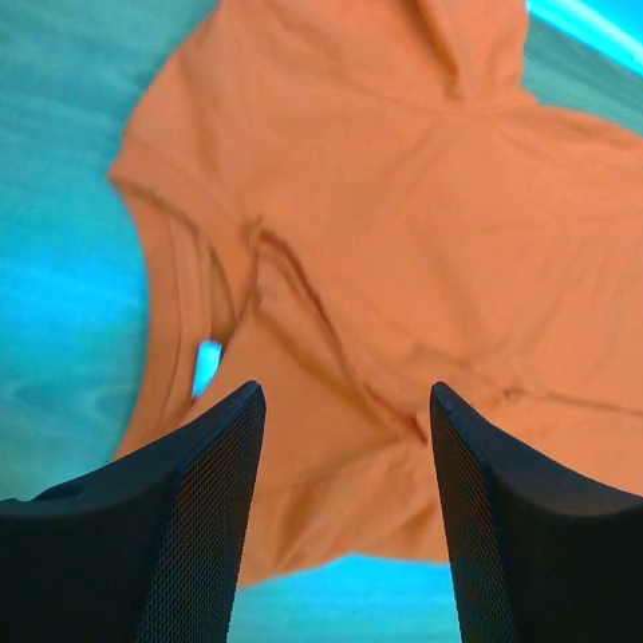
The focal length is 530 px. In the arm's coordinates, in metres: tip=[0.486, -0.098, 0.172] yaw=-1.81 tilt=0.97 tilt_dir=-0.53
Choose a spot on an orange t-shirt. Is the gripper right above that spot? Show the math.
Orange t-shirt: pixel (367, 215)
Spot straight below the gripper: (249, 370)
Error right in the image ~ 0.068 m
Error up in the image ~ 0.092 m
Image right, in the arm's axes = (cos(yaw), sin(yaw)) = (cos(-1.81), sin(-1.81)) = (-0.237, -0.972)
Image up, in the arm's axes = (-sin(yaw), cos(yaw)) = (0.972, -0.237)
Move = error right * image right + error up * image up = 0.068 * (-0.237, -0.972) + 0.092 * (0.972, -0.237) = (0.073, -0.088) m
New position = tip + move = (0.486, -0.098) + (0.073, -0.088) = (0.559, -0.186) m
Distance to move = sqrt(0.073**2 + (-0.088)**2) = 0.114 m
Lined up (within 0.02 m)? 0.114 >= 0.02, so no
